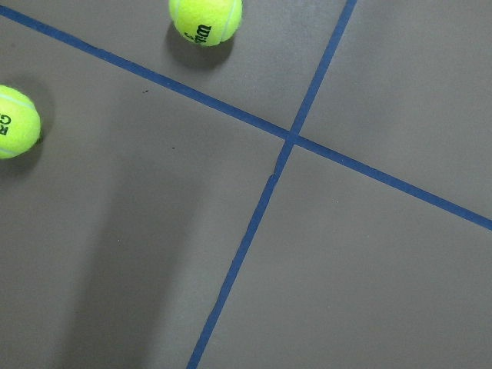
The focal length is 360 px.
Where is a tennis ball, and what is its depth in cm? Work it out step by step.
Location: (207, 22)
Edges: (174, 23), (239, 23)
Size in pixels = 239 - 174 = 65 px
True size ≈ 6.0 cm
Depth = focal length · true size / size in pixels = 360 · 6.0 / 65 = 33.2 cm
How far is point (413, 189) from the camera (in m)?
0.381
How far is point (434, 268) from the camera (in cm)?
38.3
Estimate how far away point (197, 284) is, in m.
0.374
